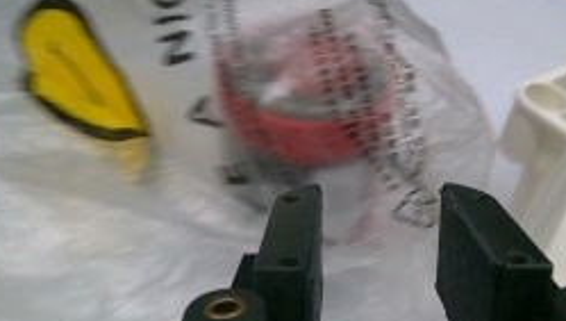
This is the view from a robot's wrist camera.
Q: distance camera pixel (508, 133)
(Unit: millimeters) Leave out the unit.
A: 171
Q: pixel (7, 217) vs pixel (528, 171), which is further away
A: pixel (7, 217)
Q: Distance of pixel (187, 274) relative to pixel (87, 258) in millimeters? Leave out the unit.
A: 40
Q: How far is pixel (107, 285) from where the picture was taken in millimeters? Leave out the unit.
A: 196
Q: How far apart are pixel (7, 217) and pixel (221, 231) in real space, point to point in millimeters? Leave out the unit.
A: 89
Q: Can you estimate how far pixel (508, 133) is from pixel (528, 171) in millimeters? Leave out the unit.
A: 16
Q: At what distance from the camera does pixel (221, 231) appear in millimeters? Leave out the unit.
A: 210
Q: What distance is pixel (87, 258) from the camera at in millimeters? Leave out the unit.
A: 204
